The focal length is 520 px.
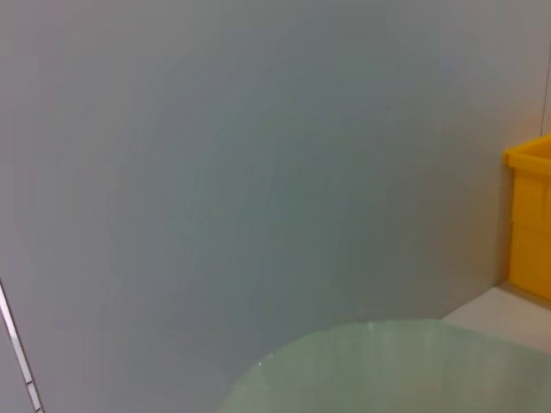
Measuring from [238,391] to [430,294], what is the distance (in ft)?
0.589

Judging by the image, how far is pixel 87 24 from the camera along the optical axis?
0.209m

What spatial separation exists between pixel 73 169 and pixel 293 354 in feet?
0.528

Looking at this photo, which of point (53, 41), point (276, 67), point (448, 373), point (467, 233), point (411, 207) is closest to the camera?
point (53, 41)

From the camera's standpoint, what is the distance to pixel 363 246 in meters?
0.338

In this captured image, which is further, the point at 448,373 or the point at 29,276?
the point at 448,373

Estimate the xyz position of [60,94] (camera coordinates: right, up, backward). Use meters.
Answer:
(-0.083, 0.046, -0.211)

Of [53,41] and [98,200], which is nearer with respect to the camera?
[53,41]

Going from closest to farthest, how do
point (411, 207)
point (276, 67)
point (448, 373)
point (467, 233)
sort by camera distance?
point (276, 67) < point (448, 373) < point (411, 207) < point (467, 233)

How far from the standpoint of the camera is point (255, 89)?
258 millimetres

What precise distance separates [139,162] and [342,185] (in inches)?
4.98

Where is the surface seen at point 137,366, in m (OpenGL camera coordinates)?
(-0.066, -0.080, -0.265)

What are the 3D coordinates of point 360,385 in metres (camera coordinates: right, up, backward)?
(0.053, -0.104, -0.309)

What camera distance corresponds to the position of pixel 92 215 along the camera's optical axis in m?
0.232

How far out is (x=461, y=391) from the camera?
0.994 ft

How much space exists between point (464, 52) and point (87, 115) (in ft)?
0.798

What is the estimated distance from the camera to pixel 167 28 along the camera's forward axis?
0.226 metres

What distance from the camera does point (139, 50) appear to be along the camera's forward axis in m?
0.222

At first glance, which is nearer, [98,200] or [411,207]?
[98,200]

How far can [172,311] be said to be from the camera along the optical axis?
0.268m

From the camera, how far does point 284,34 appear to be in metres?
0.259

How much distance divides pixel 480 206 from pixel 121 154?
11.25 inches

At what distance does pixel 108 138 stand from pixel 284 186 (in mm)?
99
